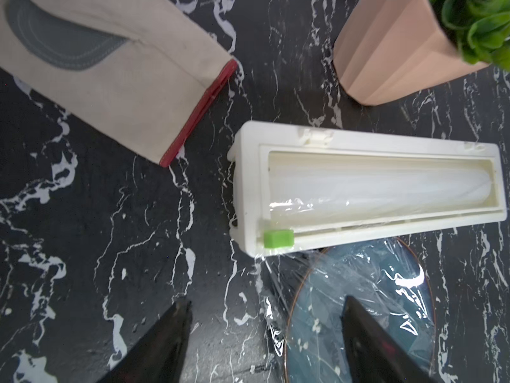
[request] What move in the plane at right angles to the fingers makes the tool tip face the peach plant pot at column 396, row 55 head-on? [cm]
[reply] right by 12.3 cm; up by 10.2 cm
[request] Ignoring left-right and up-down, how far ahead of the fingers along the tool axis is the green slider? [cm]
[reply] 5.5 cm
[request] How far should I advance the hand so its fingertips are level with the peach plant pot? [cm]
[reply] 17.3 cm
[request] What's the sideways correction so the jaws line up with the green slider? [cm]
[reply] right by 0.7 cm
